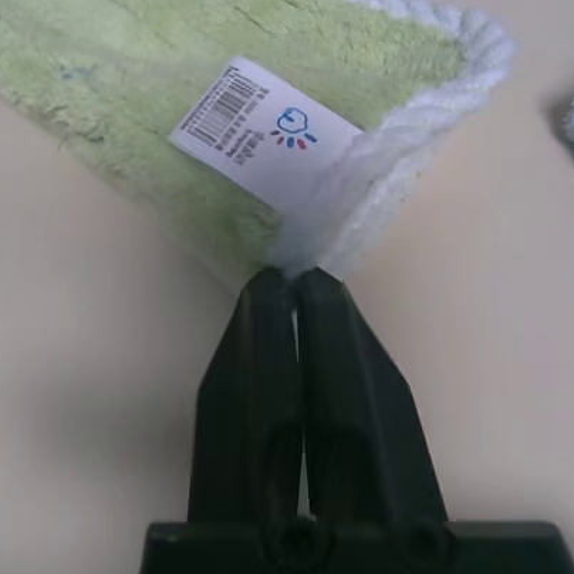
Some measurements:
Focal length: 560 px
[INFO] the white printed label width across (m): 0.03
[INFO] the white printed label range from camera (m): 0.15
